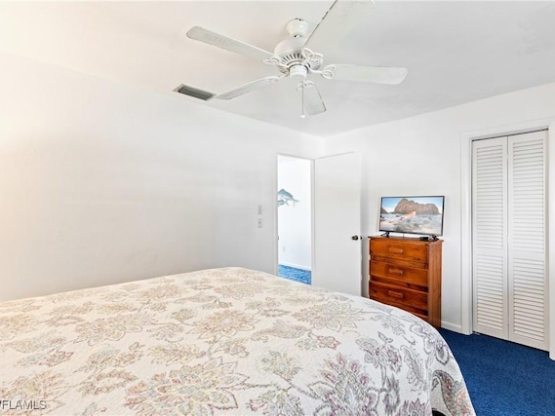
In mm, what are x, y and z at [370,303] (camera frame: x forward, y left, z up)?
(1428, -455, -467)

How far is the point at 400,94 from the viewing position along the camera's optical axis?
2617 mm

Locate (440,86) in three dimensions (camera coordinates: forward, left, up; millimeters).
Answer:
(2429, -1374, 1025)

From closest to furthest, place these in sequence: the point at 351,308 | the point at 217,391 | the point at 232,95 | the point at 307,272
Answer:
the point at 217,391, the point at 351,308, the point at 232,95, the point at 307,272

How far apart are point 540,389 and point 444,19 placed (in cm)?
245

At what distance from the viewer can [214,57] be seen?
2026 mm

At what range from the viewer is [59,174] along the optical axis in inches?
88.7

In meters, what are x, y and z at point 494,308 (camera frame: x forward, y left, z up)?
(2.73, -2.07, -0.96)

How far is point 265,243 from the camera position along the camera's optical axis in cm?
347

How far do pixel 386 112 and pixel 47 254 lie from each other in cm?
326

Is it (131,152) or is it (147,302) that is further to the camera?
(131,152)

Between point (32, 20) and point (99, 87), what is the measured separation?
2.27 ft

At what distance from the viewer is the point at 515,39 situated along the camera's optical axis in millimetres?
1748

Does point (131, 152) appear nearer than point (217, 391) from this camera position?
No

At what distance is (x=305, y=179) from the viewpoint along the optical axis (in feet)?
19.5

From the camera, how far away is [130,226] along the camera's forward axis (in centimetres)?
256

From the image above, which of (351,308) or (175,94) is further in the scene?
(175,94)

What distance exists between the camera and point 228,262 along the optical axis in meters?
3.16

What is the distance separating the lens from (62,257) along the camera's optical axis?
2.26m

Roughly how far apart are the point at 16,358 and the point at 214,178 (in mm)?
2247

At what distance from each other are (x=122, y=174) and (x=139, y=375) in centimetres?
203

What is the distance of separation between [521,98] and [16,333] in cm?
367

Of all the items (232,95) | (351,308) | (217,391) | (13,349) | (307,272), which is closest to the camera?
(217,391)
